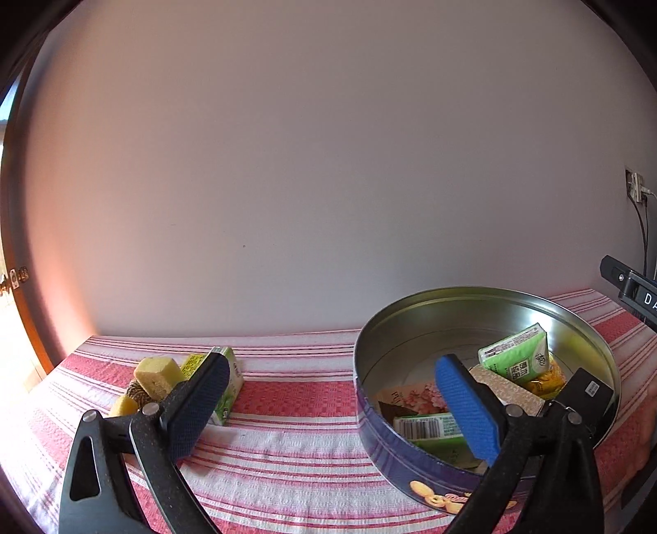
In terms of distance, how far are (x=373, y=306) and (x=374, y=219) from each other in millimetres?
122

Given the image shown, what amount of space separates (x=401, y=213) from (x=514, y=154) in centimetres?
21.1

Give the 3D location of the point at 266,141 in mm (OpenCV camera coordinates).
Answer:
(-81, -180, 280)

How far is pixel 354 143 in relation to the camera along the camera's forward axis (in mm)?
279

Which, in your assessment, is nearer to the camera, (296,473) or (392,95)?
(296,473)

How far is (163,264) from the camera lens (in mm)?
345

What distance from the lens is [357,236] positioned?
0.321m

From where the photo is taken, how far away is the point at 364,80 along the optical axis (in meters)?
0.245

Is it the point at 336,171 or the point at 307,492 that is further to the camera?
the point at 336,171

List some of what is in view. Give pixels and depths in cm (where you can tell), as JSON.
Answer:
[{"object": "pink floral box", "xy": [415, 401], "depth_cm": 18.5}, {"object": "green drink carton", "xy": [230, 384]}, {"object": "yellow sponge block", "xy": [158, 376], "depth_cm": 18.8}, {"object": "round blue cookie tin", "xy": [411, 464], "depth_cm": 11.0}, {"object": "green tissue pack", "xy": [515, 355], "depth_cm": 16.4}, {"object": "yellow snack packet", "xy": [548, 380]}]

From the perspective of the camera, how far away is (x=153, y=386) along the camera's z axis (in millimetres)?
196

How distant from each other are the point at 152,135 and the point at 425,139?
40.0 cm

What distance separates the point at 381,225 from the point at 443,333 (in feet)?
0.518

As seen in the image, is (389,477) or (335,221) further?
(335,221)

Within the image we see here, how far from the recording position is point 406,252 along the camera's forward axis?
0.325 meters

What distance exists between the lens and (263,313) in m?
0.366

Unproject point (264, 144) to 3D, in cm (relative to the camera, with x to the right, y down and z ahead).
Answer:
(-8.4, -17.6, 28.2)

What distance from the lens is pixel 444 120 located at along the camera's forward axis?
258 mm
